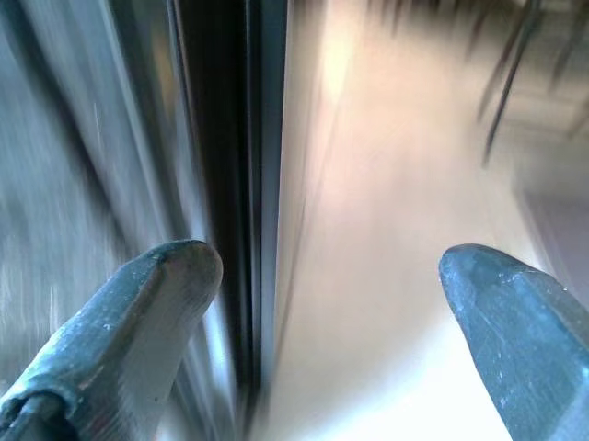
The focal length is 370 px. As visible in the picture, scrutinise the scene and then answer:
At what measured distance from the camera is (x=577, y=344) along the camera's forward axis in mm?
58

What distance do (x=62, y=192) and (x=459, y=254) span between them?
194mm

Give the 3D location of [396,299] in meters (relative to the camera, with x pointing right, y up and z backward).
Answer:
(0.240, -0.192, -0.878)

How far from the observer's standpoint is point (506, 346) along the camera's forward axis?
74 millimetres

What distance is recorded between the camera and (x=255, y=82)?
202 millimetres

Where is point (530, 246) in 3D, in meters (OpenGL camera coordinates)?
(0.554, -0.068, -0.869)

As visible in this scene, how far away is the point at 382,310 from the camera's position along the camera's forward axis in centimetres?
87.7

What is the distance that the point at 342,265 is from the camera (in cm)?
87.5

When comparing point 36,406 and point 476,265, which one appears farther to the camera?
point 476,265

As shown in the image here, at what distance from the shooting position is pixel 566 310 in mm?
65

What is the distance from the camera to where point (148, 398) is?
0.225 feet

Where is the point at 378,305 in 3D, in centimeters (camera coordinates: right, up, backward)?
(19.8, -20.7, -87.8)

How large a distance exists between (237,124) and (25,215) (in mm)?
122

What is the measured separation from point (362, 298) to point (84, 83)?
79.7 cm

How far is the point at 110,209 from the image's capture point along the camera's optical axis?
214 mm

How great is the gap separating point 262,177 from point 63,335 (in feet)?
0.659

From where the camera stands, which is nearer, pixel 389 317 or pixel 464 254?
pixel 464 254

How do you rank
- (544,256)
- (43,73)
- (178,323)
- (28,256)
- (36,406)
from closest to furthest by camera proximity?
(36,406) → (178,323) → (43,73) → (28,256) → (544,256)

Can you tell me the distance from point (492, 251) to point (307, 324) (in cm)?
80.7

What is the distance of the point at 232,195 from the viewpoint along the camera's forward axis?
9.89 inches

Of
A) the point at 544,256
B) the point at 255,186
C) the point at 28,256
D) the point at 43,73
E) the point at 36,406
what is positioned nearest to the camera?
the point at 36,406

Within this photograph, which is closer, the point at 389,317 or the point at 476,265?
the point at 476,265
